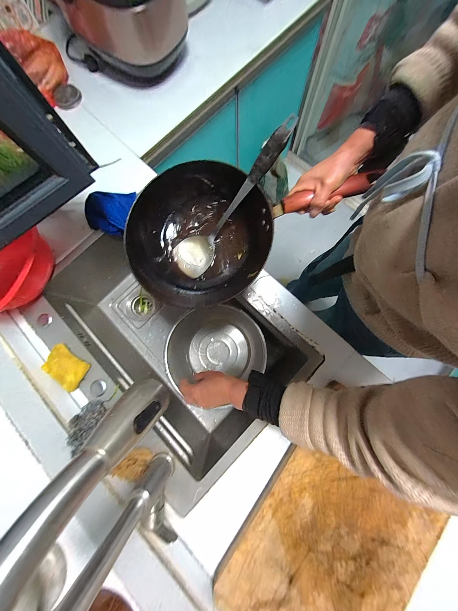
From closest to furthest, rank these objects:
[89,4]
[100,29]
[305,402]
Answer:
[305,402] < [89,4] < [100,29]

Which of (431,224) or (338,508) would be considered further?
(338,508)

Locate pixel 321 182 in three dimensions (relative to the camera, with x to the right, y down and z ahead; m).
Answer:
(0.153, -0.203, 0.326)

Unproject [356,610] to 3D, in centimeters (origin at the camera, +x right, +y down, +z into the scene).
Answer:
(21.9, 52.4, 34.0)

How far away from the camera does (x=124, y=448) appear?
0.180m

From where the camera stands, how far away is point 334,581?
0.351 metres

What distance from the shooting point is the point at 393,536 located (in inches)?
14.08

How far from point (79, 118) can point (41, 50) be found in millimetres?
189

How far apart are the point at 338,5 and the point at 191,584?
1.834 metres

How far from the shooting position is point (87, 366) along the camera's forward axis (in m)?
0.467

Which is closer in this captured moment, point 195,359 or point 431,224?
point 431,224

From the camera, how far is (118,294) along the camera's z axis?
72.1 cm

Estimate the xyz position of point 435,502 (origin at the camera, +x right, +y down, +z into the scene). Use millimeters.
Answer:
(185, 176, 177)

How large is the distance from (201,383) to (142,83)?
93.4cm

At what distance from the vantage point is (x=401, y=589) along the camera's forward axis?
0.343 m

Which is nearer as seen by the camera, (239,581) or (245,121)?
(239,581)

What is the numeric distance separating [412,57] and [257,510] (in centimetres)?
76.1

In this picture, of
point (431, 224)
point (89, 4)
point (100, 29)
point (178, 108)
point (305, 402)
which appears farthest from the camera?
point (178, 108)

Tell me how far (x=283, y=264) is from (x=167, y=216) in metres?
0.987

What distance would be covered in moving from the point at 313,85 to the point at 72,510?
163.1 cm

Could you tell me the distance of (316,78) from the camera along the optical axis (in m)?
0.993

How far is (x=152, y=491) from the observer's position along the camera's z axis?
1.128 ft

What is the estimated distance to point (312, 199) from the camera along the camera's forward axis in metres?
0.341
